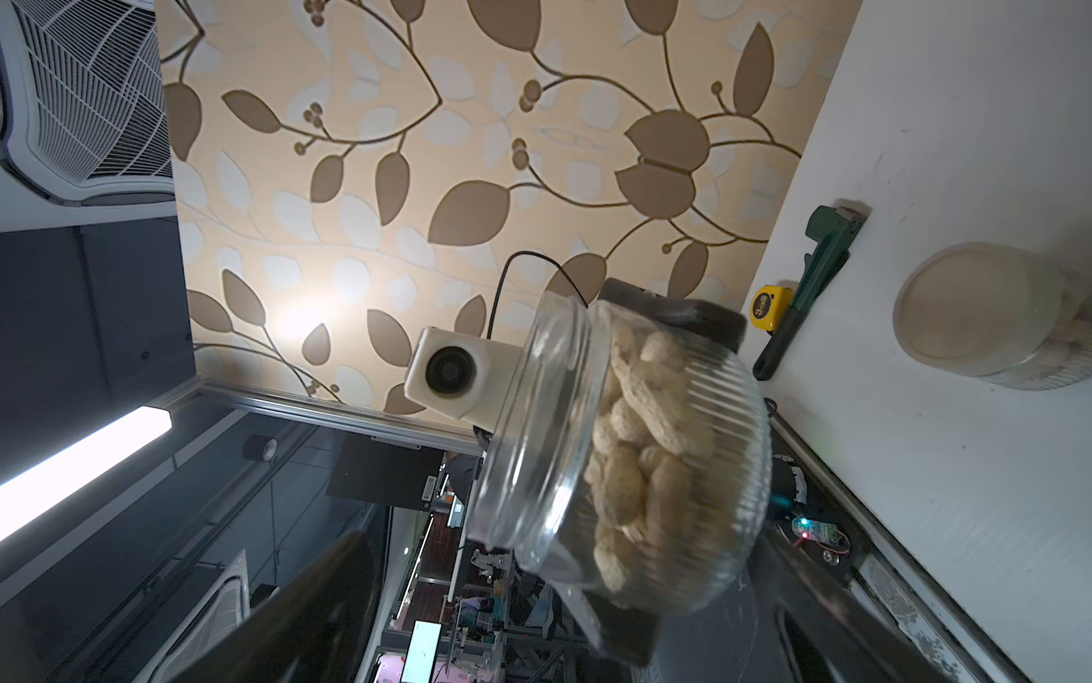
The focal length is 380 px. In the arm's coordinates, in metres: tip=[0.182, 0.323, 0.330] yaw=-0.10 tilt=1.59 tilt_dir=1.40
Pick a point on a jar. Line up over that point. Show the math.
Jar: at (578, 499)
Going straight down, the gripper lands: right of the picture
Gap right in the picture ≈ 0.017 m, ignoring height (the point only appears left of the landing spot because of the viewpoint)
Gap up in the picture ≈ 0.000 m
Picture right, in the arm's axes = (cos(yaw), sin(yaw)) = (cos(-0.10), sin(-0.10)) = (0.995, -0.100)
Picture up, in the arm's axes = (-sin(yaw), cos(yaw)) = (0.100, 0.995)
Move = gap right · picture right + gap up · picture up = 0.017 · (0.995, -0.100) + 0.000 · (0.100, 0.995) = (0.017, -0.002) m
Target = tip + move = (0.182, 0.323) + (0.017, -0.002) = (0.199, 0.321) m
Distance to move = √(0.017² + (-0.002)²) = 0.017 m
Already lined up (within 0.02 m)? 0.017 < 0.02, so yes
